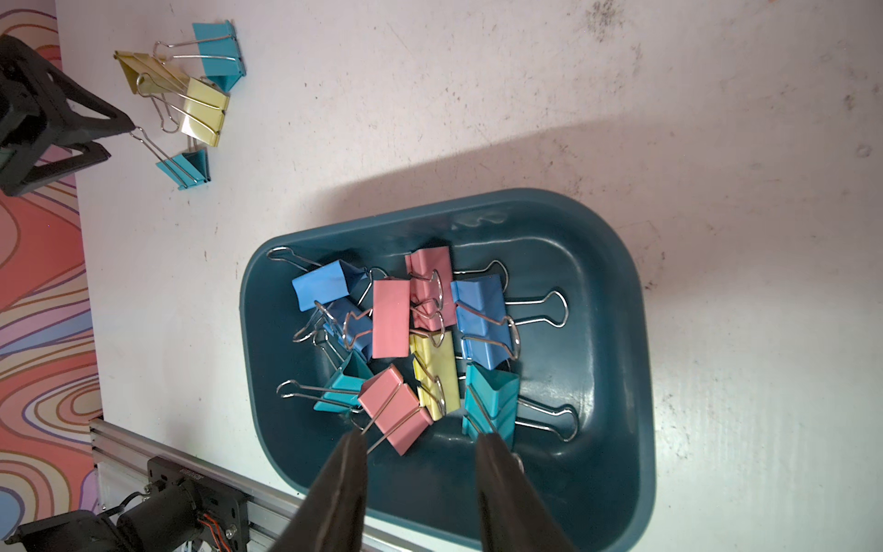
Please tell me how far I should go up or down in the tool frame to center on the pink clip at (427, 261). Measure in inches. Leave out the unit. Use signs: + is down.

-0.1

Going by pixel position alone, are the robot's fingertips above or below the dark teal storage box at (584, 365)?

below

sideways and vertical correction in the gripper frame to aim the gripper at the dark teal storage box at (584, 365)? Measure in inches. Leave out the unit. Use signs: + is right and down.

(3.7, 1.6)

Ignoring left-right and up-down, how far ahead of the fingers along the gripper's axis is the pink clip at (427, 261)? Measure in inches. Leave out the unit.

5.0

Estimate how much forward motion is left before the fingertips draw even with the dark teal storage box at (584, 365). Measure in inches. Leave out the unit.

3.3

